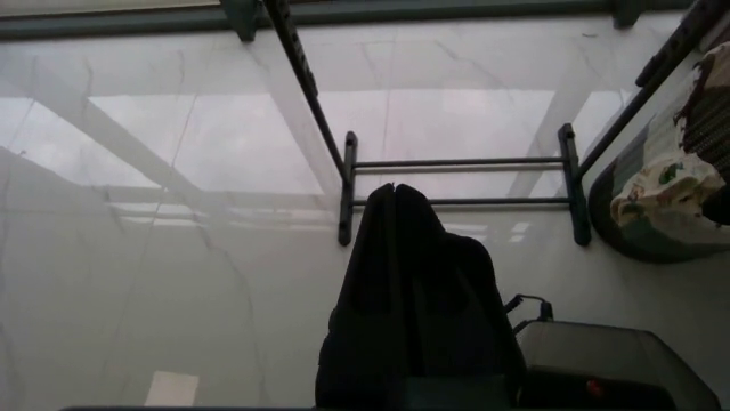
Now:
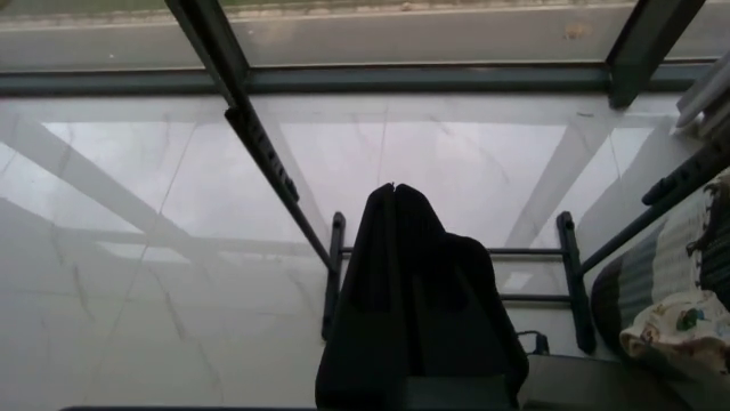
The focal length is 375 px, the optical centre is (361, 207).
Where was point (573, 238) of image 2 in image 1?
[573, 146]
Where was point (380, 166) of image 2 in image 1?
[389, 91]
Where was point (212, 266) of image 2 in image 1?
[234, 185]
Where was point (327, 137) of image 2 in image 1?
[338, 66]
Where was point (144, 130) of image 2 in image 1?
[160, 66]
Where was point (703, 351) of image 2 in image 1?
[680, 195]
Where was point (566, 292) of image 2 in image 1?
[565, 195]
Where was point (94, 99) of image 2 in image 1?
[109, 39]
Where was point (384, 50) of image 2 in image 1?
out of view
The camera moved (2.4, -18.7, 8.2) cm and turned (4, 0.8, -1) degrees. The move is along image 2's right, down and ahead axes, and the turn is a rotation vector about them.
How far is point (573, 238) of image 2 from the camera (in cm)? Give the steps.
Same point in image 1: (573, 146)
Lens distortion: small
Corrected for the turn = (573, 146) rotated by (-4, -0.8, 1) degrees = (565, 177)
Parallax in y = 177 - 238 = -61 px
Pixels from centre = 177 - 207 = -30 px
Depth = (focal length * move down - pixels from centre * move ahead) / parallax = (375 * (-18.7) - (-30) * 8.2) / (-61) = (-7012.5 - (-246)) / (-61) = -6766.5 / (-61) = 110.9 cm
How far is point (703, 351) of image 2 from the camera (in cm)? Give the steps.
Same point in image 1: (680, 195)
Lens distortion: small
Corrected for the turn = (680, 195) rotated by (-4, -0.8, 1) degrees = (671, 227)
Parallax in y = 227 - 351 = -124 px
Pixels from centre = 227 - 207 = 20 px
Depth = (focal length * move down - pixels from centre * move ahead) / parallax = (375 * (-18.7) - 20 * 8.2) / (-124) = (-7012.5 - 164) / (-124) = -7176.5 / (-124) = 57.9 cm
